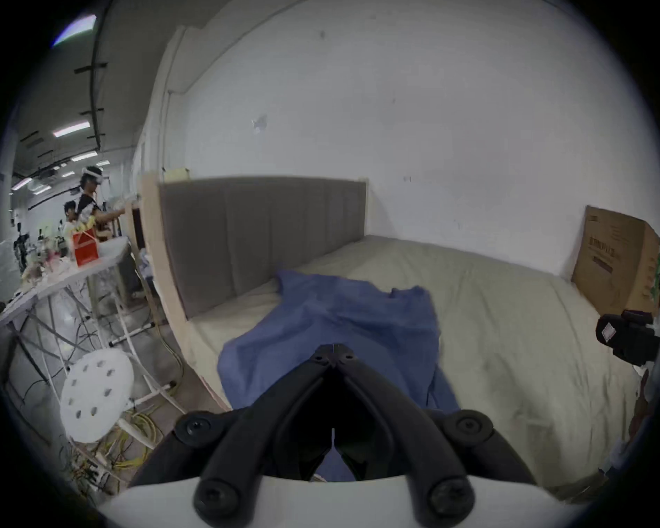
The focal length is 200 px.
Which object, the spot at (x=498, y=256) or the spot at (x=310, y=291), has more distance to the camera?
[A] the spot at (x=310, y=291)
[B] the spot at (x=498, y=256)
[B] the spot at (x=498, y=256)

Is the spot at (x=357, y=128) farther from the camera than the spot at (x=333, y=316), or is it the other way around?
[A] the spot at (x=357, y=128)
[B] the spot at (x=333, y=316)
[A] the spot at (x=357, y=128)

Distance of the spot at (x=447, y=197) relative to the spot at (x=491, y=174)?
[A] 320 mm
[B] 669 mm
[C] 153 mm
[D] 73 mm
[A] 320 mm

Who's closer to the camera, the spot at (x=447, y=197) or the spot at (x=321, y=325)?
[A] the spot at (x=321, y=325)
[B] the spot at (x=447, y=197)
[A] the spot at (x=321, y=325)

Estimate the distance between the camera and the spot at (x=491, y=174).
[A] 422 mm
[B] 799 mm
[B] 799 mm

